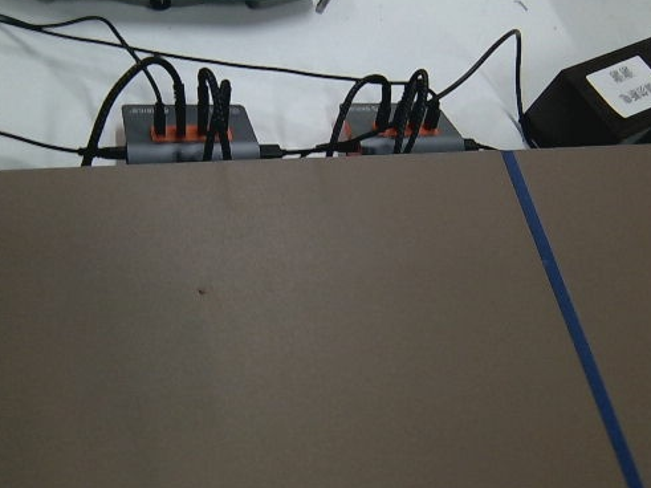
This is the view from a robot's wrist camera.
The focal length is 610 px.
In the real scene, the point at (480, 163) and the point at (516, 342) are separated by 12.3cm, point to point.
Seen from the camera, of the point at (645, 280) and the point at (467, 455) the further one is the point at (645, 280).
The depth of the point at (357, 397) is 30.9cm.
